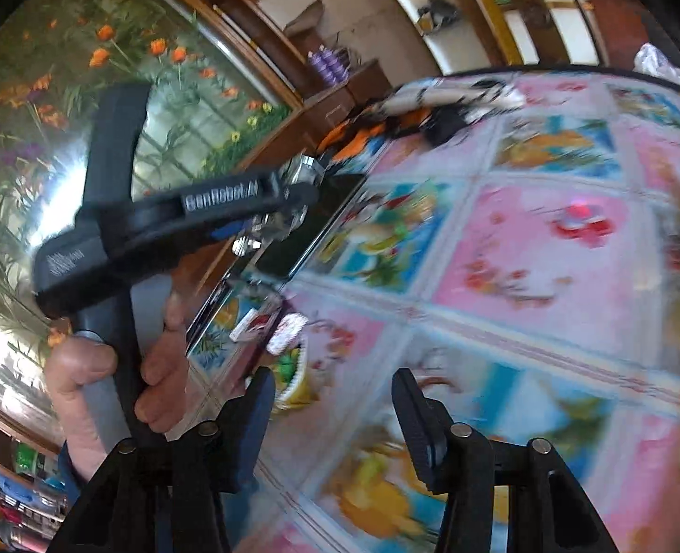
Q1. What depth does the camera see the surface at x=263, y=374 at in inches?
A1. 4.2 in

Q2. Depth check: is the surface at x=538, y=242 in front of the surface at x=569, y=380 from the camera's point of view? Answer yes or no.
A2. no

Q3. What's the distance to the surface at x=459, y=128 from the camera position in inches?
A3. 10.9 in

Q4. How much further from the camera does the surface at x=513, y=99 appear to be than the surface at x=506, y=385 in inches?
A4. 4.9 in

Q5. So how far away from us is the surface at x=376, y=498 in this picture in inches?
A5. 4.6 in

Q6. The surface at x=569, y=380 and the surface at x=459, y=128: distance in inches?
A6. 11.2 in

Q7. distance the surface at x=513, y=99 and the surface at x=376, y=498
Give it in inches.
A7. 15.7 in

